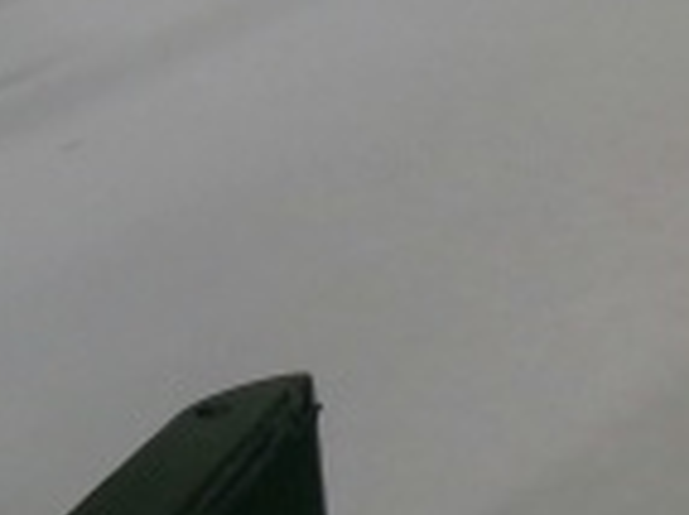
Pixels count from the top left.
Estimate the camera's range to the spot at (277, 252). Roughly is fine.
195 mm.

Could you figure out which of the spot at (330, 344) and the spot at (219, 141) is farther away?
The spot at (219, 141).

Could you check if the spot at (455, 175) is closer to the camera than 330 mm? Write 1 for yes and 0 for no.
1

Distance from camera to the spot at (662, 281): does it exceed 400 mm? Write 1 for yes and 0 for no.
0

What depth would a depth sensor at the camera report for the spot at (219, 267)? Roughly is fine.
194 mm.

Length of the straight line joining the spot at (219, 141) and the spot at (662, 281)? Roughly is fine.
87 mm.

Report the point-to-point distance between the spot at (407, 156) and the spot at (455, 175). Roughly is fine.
10 mm.

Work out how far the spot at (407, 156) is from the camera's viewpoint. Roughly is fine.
206 mm.

